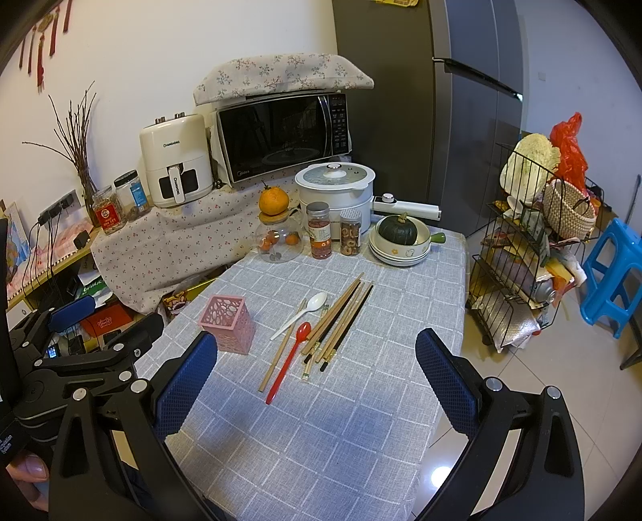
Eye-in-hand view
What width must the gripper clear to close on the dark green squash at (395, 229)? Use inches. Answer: Approximately 3.9 inches.
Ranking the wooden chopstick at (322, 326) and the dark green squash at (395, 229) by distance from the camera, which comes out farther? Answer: Farther: the dark green squash
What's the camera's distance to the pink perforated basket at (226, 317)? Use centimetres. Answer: Around 47.8 centimetres.
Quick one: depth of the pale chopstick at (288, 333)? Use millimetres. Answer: Its depth is about 496 millimetres.
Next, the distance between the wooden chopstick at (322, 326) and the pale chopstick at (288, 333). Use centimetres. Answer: They're about 7.0 centimetres apart.
